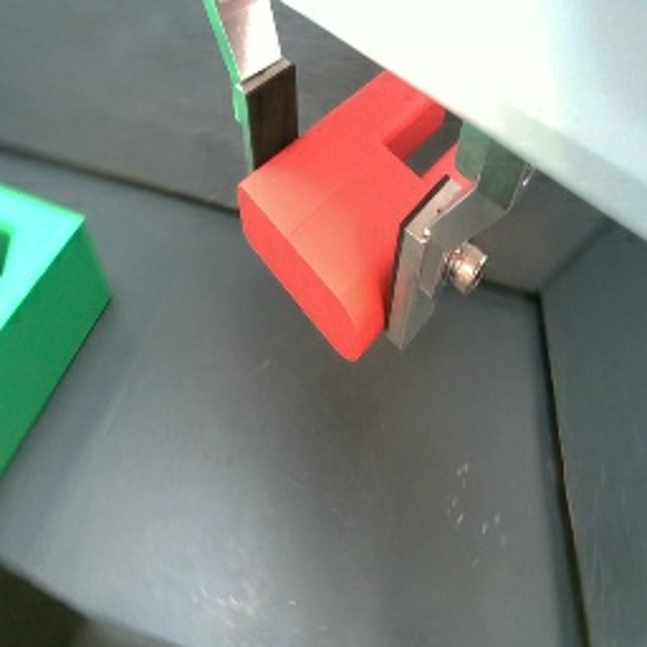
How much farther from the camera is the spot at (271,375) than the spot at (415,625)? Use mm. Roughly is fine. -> 58 mm
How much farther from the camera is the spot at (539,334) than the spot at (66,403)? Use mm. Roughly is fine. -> 47 mm
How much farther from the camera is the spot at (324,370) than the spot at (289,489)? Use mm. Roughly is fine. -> 36 mm
